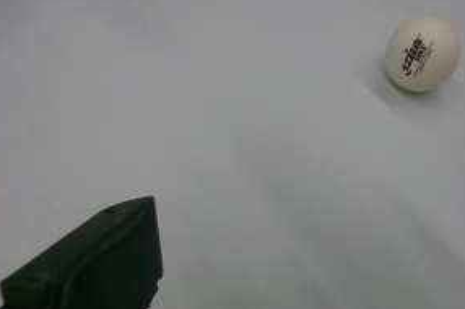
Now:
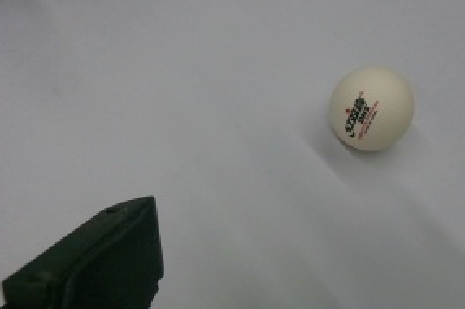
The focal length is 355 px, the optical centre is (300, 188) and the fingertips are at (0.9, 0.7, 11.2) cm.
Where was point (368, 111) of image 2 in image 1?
[424, 50]
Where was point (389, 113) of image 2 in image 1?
[441, 52]
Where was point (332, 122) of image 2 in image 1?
[387, 64]
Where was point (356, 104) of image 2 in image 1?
[414, 44]
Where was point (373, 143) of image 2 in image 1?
[422, 84]
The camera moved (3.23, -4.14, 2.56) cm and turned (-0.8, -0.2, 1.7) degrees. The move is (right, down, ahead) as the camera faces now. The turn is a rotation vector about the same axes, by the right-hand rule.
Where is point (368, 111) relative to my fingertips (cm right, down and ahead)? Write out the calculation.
Same point in image 1: (424, 50)
Lens distortion: small
Corrected for the turn = (424, 50) rotated by (0.8, 0.2, -1.7) degrees = (422, 40)
Disparity in y = 40 - 111 = -71 px
Pixels from centre = 40 - 188 = -148 px
Depth = (focal length · move down - pixels from centre · move ahead) / disparity = (355 · (-4.14) - (-148) · 2.56) / (-71) = (-1469.7 - (-378.88)) / (-71) = -1090.82 / (-71) = 15.4 cm
Right of the camera = (x - centre x) · depth / focal length = (368 - 300) · 15.4 / 355 = 2.9 cm
Down from the camera = (y - centre y) · depth / focal length = (111 - 188) · 15.4 / 355 = -3.3 cm
From the fingertips = (right, down, depth) - fingertips = (2.9, -3.3, 15.4) - (0.9, 0.7, 11.2) = (2.0, -4.0, 4.2) cm
Would the fingertips close on that exact spot? no
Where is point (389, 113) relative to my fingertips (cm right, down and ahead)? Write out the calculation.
Same point in image 1: (441, 52)
Lens distortion: small
Corrected for the turn = (441, 52) rotated by (0.8, 0.2, -1.7) degrees = (439, 42)
Disparity in y = 42 - 113 = -71 px
Pixels from centre = 42 - 188 = -146 px
Depth = (focal length · move down - pixels from centre · move ahead) / disparity = (355 · (-4.14) - (-146) · 2.56) / (-71) = (-1469.7 - (-373.76)) / (-71) = -1095.94 / (-71) = 15.4 cm
Right of the camera = (x - centre x) · depth / focal length = (389 - 300) · 15.4 / 355 = 3.9 cm
Down from the camera = (y - centre y) · depth / focal length = (113 - 188) · 15.4 / 355 = -3.3 cm
From the fingertips = (right, down, depth) - fingertips = (3.9, -3.3, 15.4) - (0.9, 0.7, 11.2) = (3.0, -4.0, 4.2) cm
Would the fingertips close on that exact spot? no
